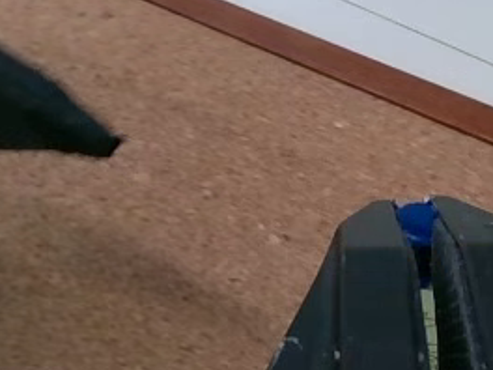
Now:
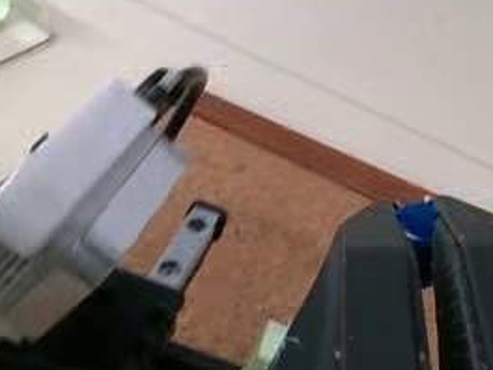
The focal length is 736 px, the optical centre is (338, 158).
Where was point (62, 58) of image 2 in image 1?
out of view
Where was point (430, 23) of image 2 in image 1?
out of view
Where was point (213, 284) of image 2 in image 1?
hidden
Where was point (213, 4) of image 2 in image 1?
out of view
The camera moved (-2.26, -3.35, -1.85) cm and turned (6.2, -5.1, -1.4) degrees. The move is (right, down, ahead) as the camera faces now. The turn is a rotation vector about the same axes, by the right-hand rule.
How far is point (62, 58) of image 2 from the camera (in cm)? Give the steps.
Same point in image 1: out of view, so can't triangulate
Depth ≈ 44.0 cm
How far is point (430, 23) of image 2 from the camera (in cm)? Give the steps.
Same point in image 1: out of view, so can't triangulate
Depth ≈ 47.1 cm
